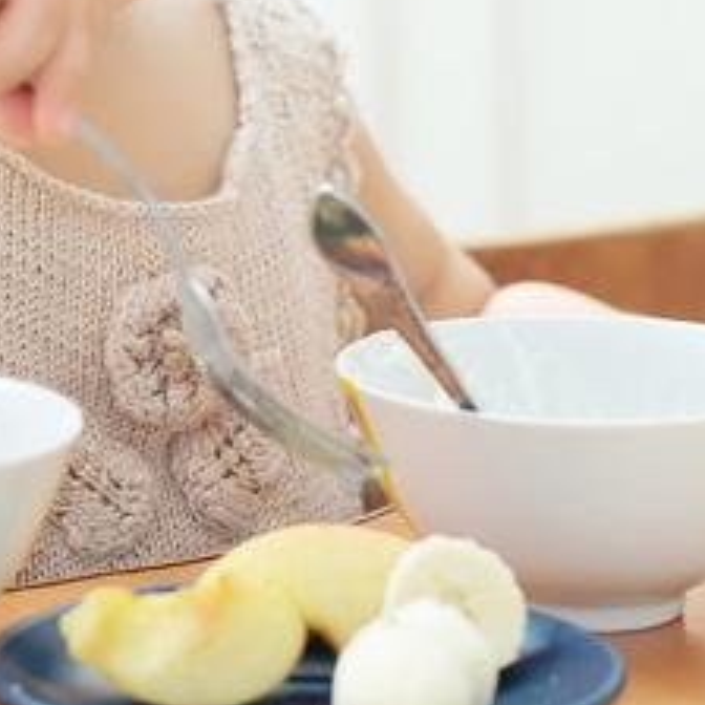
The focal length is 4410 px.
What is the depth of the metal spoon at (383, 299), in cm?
105.9
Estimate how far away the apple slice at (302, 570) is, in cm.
97.9
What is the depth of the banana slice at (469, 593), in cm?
94.7
